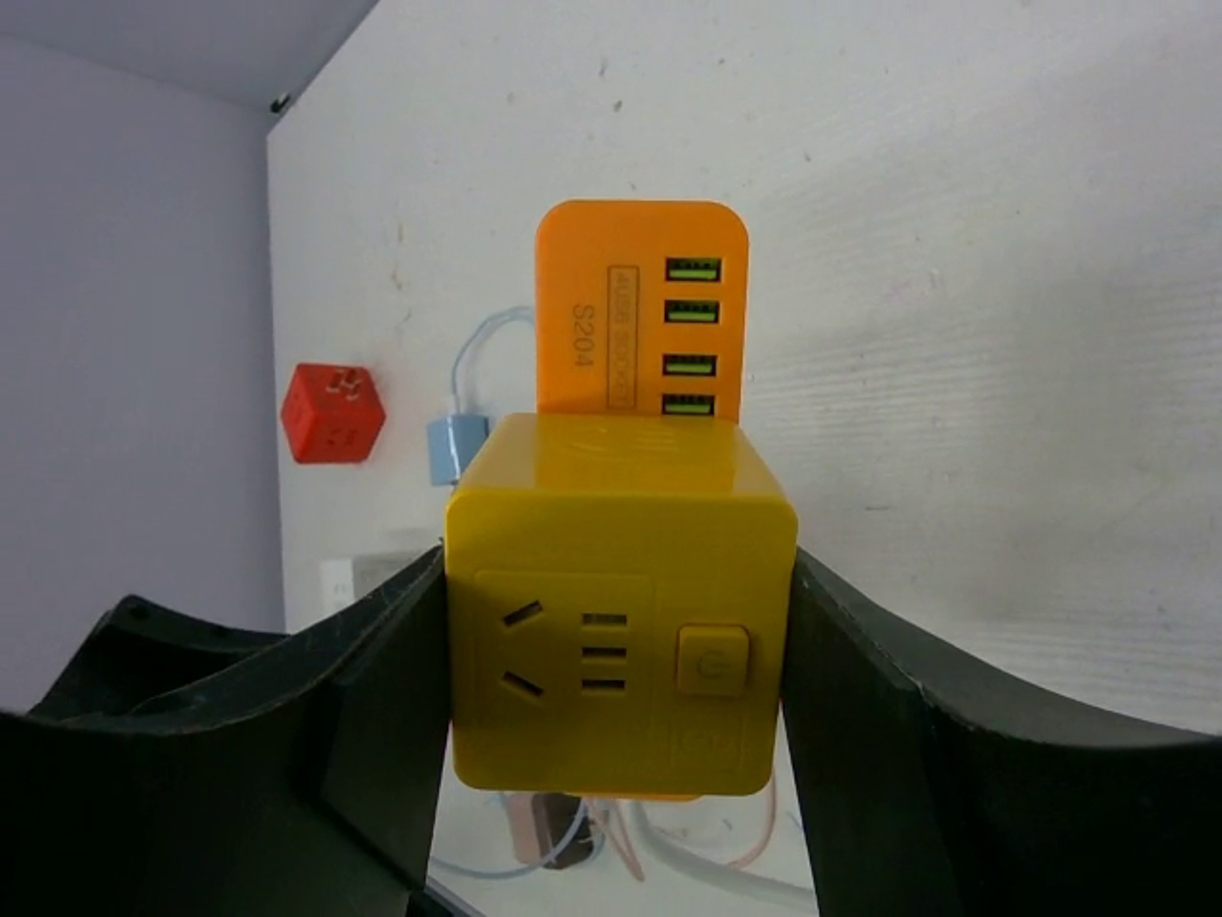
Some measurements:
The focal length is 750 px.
To move the view from the orange USB plug block at [638, 277] over to the cube at [333, 415], should the frame pan left or right?
left
If the arm picks up the orange USB plug block at [638, 277] and sets it down on the cube at [333, 415], is its sideways motion in the image rightward?
no
Flicking between left and right images of a stereo camera here, which would appear to jump less: the cube at [333, 415] or the orange USB plug block at [638, 277]?
the cube
